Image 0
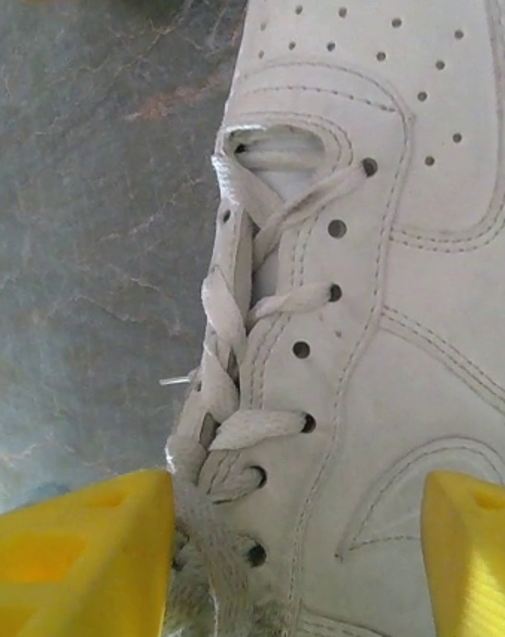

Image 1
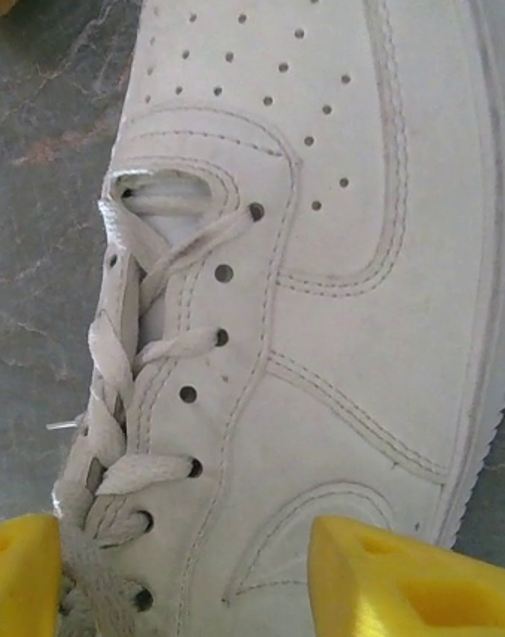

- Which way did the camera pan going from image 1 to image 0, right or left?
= left
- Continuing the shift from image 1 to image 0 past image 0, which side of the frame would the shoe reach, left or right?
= right
